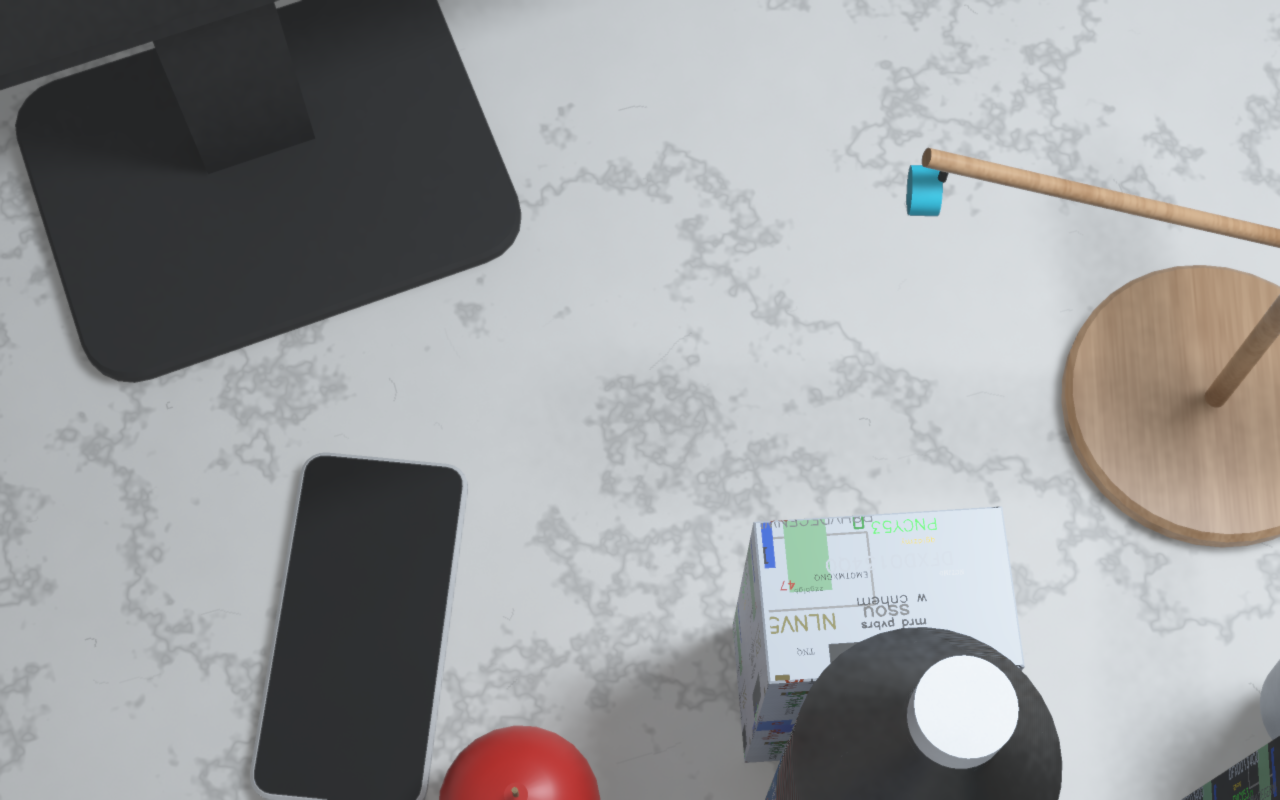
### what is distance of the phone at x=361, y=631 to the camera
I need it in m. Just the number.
0.89

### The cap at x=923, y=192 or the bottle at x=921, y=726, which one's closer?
bottle

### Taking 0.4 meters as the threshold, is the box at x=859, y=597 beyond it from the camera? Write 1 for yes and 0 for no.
1

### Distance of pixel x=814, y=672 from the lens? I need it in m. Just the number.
0.73

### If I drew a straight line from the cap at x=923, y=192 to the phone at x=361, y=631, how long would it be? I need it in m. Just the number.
0.33

